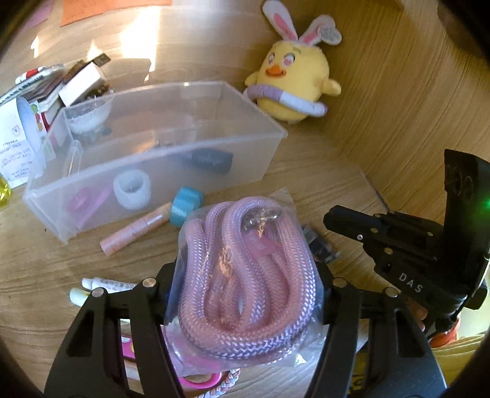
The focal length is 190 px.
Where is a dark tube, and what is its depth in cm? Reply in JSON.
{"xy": [211, 159], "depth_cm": 16.2}
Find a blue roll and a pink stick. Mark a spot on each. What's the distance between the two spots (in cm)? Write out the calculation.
Blue roll: at (185, 206), depth ≈ 15.2 cm
Pink stick: at (134, 230), depth ≈ 14.9 cm
Gap in the image plane ≈ 5.5 cm
Depth gap = 15.2 − 14.9 = 0.3 cm
Straight-line distance = √(gap in the image plane² + depth gap²) = √(5.5² + 0.3²) = 5.5 cm
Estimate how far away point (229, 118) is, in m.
0.269
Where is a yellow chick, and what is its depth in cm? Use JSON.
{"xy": [293, 82], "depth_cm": 27.2}
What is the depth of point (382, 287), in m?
0.173
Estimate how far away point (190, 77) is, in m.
0.308
